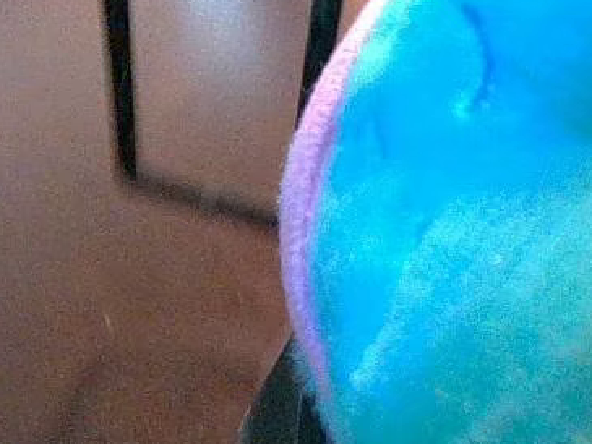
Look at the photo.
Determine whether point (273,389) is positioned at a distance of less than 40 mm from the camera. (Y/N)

N.

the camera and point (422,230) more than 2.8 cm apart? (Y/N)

Y.

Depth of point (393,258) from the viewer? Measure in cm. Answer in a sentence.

The camera is separated from point (393,258) by 6.1 cm.

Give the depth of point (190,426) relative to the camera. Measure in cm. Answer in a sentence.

Seen from the camera, point (190,426) lies at a depth of 19.2 cm.

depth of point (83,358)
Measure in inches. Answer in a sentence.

The z-distance from the camera to point (83,358) is 8.5 in.

